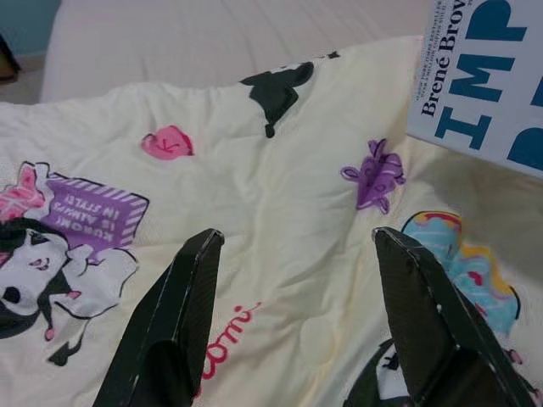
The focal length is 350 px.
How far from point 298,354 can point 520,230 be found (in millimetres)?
256

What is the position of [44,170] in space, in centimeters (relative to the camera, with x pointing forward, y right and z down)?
(39.8, -26.6, -3.6)

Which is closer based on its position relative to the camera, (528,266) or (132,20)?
(528,266)

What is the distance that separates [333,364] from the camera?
260 mm

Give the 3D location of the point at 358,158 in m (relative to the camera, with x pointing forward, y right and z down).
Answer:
(0.393, 0.095, -0.049)

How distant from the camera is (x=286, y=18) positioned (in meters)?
0.781

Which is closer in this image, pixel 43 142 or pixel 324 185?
pixel 324 185

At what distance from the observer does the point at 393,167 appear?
42.0cm

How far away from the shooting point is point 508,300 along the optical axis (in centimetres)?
29.4

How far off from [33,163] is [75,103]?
0.116 m

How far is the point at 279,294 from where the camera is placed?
294 mm

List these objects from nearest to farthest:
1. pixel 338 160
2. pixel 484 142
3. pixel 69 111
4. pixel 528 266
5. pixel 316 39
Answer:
1. pixel 484 142
2. pixel 528 266
3. pixel 338 160
4. pixel 69 111
5. pixel 316 39

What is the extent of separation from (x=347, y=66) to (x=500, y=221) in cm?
31.9

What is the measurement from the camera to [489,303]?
28.9 cm

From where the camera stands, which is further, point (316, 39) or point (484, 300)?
point (316, 39)

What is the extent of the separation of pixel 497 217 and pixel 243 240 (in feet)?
0.861

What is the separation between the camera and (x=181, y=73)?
62.3cm

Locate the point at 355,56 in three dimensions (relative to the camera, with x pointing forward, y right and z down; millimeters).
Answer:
(557, 129, -235)

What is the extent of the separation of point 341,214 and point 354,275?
64mm

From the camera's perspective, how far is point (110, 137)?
0.429m

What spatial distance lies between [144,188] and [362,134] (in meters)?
0.261

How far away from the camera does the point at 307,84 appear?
0.520 m

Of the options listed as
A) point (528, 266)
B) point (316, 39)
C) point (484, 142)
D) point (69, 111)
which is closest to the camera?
point (484, 142)
